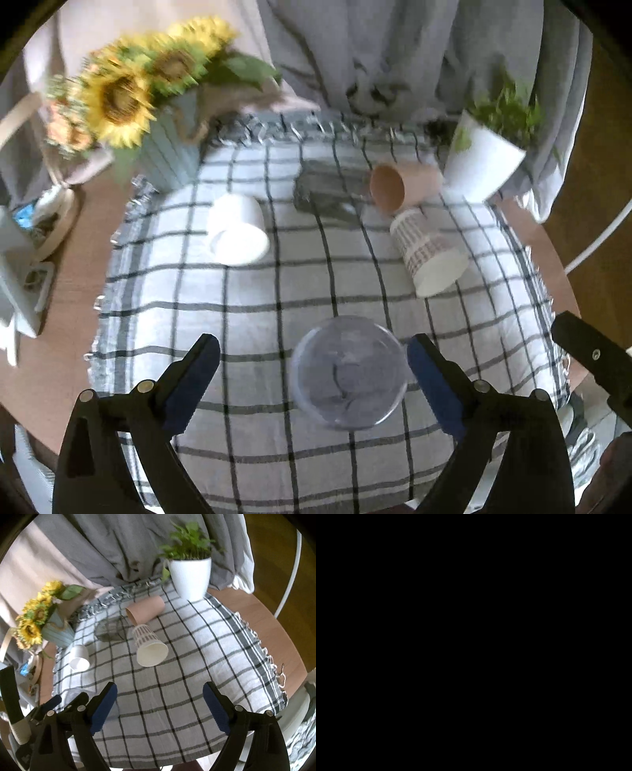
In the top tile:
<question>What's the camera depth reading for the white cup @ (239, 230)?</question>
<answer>It's about 23.5 cm away.</answer>
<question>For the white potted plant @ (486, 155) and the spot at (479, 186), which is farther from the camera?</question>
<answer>I'd go with the spot at (479, 186).</answer>
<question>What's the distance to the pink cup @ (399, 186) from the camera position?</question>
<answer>It's 30.4 cm away.</answer>
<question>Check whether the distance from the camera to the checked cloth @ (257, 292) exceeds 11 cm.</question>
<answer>Yep</answer>
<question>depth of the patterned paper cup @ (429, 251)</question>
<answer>Close to 23.9 cm.</answer>
